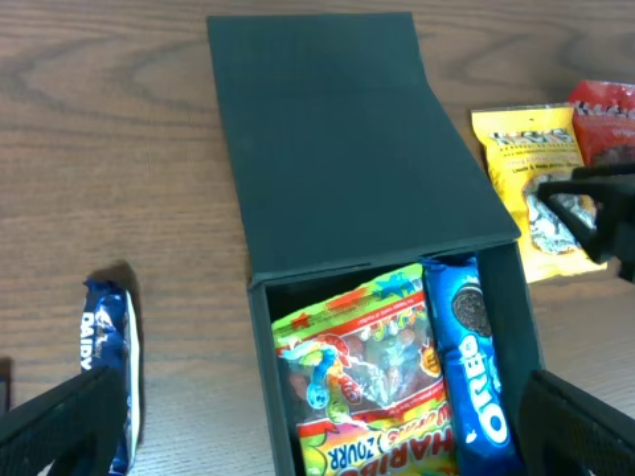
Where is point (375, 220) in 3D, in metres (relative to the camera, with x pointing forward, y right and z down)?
(0.310, 0.041, -0.013)

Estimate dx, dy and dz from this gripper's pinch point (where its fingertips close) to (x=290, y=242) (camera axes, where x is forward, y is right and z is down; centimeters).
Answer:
(19.5, -1.7, -3.1)

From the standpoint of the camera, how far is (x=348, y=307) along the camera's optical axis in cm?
34.3

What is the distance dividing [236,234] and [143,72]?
0.519ft

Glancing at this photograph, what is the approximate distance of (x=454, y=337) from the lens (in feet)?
1.120

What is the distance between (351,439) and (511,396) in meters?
0.135

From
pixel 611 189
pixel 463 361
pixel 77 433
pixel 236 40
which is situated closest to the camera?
pixel 77 433

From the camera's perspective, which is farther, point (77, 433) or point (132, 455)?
point (132, 455)

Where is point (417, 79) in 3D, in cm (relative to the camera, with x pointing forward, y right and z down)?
(41.4, 9.6, -15.2)

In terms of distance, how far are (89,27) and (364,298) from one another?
321 mm

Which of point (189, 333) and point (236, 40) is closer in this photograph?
point (189, 333)

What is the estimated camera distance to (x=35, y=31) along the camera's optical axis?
346 mm

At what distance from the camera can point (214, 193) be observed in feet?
1.171

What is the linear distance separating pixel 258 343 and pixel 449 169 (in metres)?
0.207

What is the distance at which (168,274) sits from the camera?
33.9 cm

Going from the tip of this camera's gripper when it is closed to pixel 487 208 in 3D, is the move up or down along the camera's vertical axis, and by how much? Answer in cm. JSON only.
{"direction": "up", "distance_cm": 5.7}

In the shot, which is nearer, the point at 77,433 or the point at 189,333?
the point at 77,433

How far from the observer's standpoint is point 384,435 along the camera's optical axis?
1.065ft

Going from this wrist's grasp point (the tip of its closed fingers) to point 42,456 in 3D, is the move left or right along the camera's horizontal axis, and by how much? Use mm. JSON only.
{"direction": "left", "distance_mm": 44}

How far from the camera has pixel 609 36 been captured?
1.578 feet

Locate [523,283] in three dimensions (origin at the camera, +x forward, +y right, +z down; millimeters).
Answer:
(319, 153, 34)

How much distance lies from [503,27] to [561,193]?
0.704ft

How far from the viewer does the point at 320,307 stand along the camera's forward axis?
0.337m

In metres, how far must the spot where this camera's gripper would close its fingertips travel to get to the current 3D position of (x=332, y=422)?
0.246

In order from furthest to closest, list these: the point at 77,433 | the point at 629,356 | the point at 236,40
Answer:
the point at 629,356 → the point at 236,40 → the point at 77,433

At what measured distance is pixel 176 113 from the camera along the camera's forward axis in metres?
0.361

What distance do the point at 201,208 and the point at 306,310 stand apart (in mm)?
119
